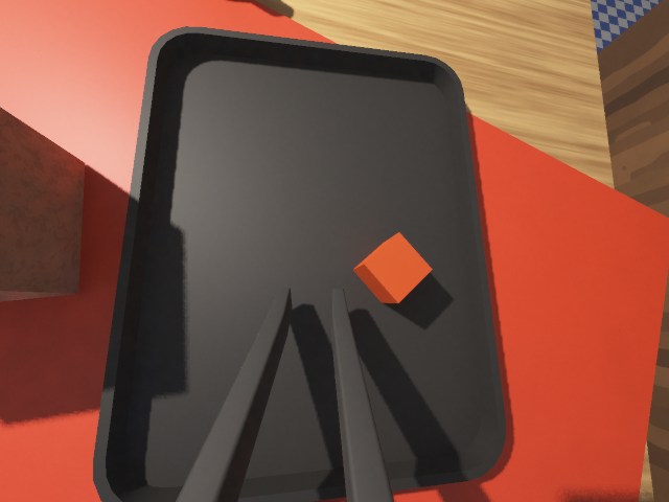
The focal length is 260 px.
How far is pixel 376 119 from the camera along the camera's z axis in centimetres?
17.0

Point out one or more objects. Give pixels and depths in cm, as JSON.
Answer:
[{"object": "cube", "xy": [393, 270], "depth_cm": 12.6}, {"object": "tray", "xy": [299, 213], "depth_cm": 15.0}]

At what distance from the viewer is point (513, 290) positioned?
0.539 ft

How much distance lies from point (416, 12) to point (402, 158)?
0.129 meters

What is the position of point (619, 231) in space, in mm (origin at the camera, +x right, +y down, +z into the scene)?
(202, -14, 185)

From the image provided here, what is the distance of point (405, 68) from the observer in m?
0.174

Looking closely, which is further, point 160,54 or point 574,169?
point 574,169

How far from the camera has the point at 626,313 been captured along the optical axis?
17.3 centimetres

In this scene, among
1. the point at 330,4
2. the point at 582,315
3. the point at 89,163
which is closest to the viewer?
the point at 89,163

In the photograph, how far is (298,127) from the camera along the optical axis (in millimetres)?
161

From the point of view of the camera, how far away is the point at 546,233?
176mm

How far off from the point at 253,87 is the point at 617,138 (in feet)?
2.061

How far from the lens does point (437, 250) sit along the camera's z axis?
158 mm

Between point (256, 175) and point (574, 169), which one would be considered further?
point (574, 169)

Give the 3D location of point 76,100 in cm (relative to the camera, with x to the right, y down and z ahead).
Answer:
(-14.5, -8.4, 14.7)

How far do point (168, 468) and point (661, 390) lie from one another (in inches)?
23.38

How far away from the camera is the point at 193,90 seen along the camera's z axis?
155 millimetres

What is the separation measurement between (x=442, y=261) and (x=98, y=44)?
243 mm
